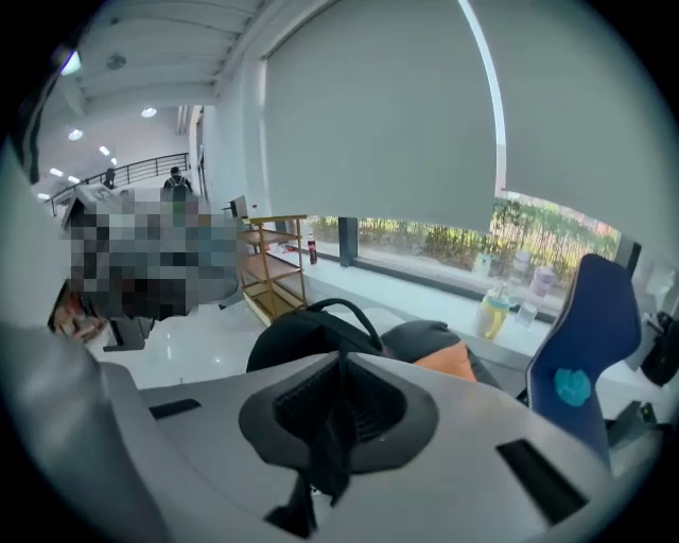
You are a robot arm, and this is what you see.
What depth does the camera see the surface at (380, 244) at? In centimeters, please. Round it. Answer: 120 cm.
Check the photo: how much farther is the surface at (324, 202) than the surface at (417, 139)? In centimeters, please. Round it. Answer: 50 cm.
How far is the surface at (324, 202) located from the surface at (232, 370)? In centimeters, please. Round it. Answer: 165 cm.
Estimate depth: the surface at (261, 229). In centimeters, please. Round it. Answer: 81 cm.
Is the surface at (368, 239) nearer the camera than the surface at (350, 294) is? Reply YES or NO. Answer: NO.
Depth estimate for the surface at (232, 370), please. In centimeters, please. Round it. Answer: 115 cm.
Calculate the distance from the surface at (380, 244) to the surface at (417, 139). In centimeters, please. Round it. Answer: 74 cm.
